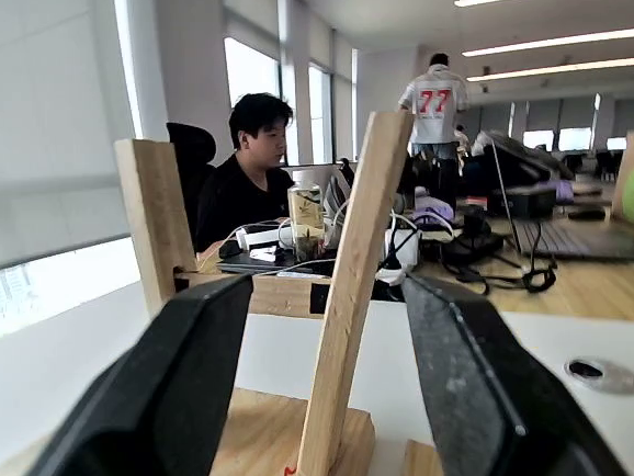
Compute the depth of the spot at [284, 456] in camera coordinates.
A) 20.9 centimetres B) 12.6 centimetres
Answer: A
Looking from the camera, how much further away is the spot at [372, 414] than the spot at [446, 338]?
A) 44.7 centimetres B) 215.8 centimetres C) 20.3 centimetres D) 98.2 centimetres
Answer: C
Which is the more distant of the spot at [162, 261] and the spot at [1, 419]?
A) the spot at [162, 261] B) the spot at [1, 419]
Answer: B
